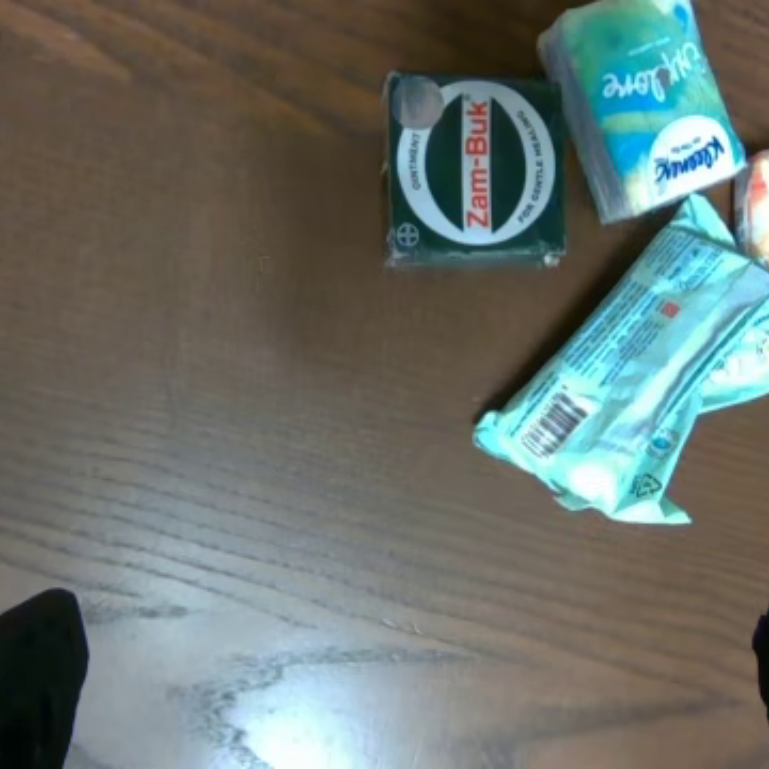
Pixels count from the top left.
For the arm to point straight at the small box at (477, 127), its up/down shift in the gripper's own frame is 47mm up.
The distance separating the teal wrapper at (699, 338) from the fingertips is 183mm.
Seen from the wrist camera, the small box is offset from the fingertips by 20mm to the right.
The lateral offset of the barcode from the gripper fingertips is 53mm to the right.
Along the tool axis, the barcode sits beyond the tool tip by 144mm.
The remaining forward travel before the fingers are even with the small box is 182mm.
